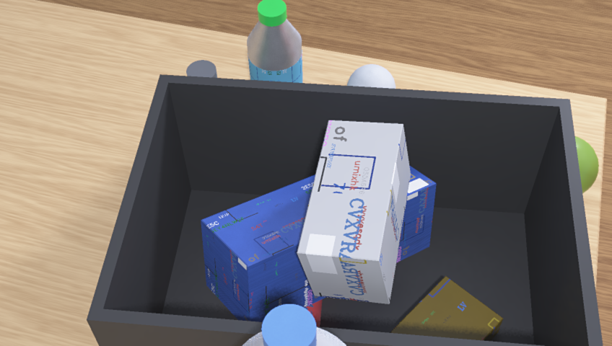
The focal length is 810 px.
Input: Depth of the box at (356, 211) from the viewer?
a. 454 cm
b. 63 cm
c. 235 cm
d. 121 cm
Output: b. 63 cm
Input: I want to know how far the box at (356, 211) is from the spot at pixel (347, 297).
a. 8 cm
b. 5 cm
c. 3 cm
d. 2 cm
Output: a. 8 cm
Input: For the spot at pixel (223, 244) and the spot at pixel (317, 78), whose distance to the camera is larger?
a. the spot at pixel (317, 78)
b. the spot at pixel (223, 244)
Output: a. the spot at pixel (317, 78)
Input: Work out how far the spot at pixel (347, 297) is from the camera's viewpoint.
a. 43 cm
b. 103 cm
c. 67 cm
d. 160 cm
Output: c. 67 cm
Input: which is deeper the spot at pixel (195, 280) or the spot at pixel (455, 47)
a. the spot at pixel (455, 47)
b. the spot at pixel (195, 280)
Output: a. the spot at pixel (455, 47)
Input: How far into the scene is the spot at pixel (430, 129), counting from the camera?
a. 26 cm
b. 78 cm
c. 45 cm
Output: b. 78 cm
